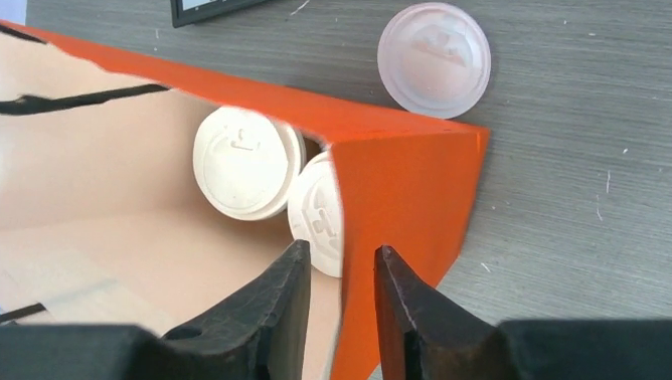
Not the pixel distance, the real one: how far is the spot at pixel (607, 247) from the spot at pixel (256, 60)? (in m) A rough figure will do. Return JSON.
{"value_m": 0.36}

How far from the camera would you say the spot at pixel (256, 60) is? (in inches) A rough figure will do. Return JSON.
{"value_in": 18}

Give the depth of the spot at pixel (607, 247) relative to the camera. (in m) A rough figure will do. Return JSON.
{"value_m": 0.32}

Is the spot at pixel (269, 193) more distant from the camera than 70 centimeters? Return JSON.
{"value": false}

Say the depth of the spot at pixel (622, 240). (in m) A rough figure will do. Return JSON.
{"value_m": 0.32}

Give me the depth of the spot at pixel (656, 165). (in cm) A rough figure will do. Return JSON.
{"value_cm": 31}

